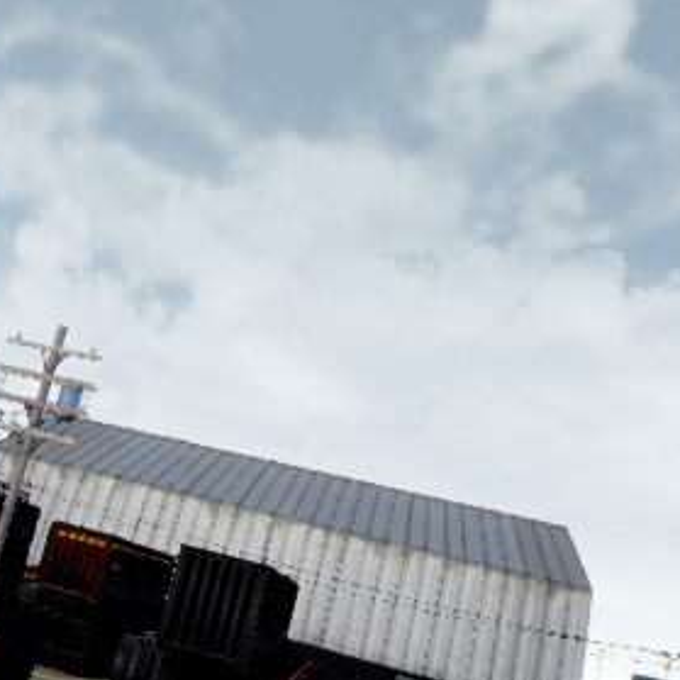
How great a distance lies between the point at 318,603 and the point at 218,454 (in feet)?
65.9

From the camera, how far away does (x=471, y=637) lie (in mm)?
54444

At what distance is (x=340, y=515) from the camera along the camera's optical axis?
61282 mm

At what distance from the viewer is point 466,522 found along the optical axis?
215 ft

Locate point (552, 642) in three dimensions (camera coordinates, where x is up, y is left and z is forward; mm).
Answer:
(-21475, -14390, 54583)

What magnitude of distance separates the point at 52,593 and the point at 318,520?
31.2 meters

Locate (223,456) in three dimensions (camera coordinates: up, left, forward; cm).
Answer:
(-1135, 1087, 7011)

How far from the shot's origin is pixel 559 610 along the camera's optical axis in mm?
55834

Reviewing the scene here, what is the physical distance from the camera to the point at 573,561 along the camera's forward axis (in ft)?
202

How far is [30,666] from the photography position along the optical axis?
22.1 meters

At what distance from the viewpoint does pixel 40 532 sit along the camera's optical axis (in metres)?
57.1

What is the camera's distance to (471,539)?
203 feet

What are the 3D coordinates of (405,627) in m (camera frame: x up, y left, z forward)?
(-20.95, -4.58, 54.55)

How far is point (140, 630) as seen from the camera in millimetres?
36759
